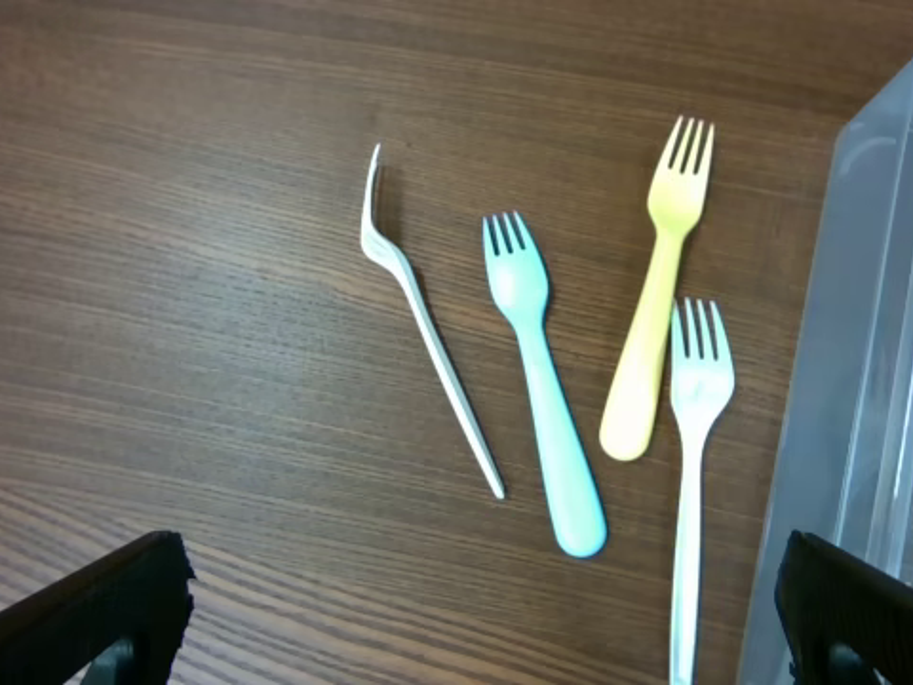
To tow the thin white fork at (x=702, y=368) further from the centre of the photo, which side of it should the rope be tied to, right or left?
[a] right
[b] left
a
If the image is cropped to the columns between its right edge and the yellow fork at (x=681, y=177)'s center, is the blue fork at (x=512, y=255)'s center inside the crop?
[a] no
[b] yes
a
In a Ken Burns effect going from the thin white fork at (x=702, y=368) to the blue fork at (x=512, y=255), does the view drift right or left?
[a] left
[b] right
a
